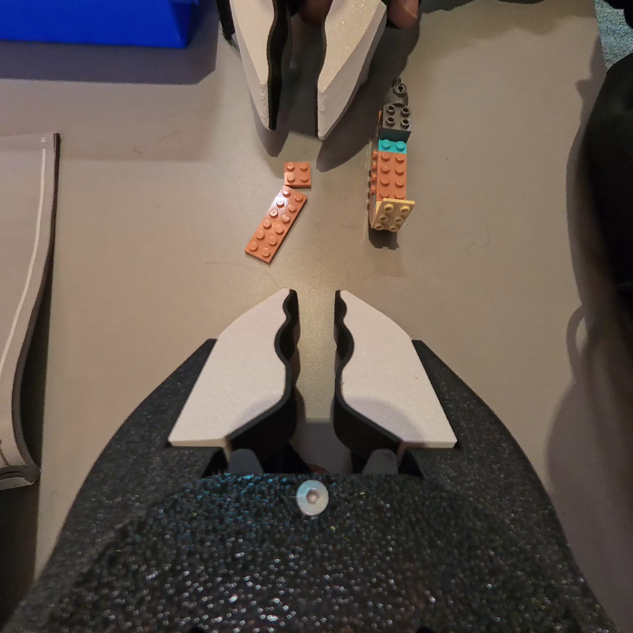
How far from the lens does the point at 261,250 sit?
0.494 feet

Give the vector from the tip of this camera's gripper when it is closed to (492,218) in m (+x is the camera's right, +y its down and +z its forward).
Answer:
(0.110, -0.050, 0.023)

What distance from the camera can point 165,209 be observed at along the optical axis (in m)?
0.156

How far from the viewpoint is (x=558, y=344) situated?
0.149 m

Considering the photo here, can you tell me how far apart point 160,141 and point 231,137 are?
44 millimetres

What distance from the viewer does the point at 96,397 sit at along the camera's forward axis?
132 mm

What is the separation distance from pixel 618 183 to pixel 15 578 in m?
0.370

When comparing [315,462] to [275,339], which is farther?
[315,462]

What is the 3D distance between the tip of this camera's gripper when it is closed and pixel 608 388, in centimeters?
16.7

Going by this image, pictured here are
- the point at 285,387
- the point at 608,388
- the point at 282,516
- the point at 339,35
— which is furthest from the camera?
the point at 608,388

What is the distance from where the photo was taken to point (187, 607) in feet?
0.122

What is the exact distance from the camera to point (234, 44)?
0.614 feet

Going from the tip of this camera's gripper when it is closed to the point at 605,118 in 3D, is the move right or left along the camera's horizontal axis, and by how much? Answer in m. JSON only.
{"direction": "right", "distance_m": 0.192}

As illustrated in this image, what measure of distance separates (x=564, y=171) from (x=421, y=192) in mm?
100

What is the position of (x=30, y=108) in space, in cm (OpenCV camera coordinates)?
(-18.0, -13.1, 16.7)

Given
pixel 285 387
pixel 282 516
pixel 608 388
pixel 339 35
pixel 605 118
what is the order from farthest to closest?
pixel 605 118, pixel 608 388, pixel 339 35, pixel 285 387, pixel 282 516

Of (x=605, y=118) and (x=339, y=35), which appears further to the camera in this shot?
(x=605, y=118)

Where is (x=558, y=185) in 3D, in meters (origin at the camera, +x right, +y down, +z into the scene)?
(0.158, -0.086, 0.173)

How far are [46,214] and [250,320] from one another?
0.147 m

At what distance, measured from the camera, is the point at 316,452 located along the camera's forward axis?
0.131 meters

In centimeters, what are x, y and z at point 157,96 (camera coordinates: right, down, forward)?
(-10.4, -14.4, 17.4)

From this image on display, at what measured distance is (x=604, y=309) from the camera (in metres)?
0.155

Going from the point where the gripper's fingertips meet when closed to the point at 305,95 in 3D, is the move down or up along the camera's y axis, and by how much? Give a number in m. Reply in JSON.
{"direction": "up", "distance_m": 0.139}

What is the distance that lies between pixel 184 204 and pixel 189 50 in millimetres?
121

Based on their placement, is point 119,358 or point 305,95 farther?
point 305,95

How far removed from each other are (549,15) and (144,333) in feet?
1.227

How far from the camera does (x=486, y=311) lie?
152mm
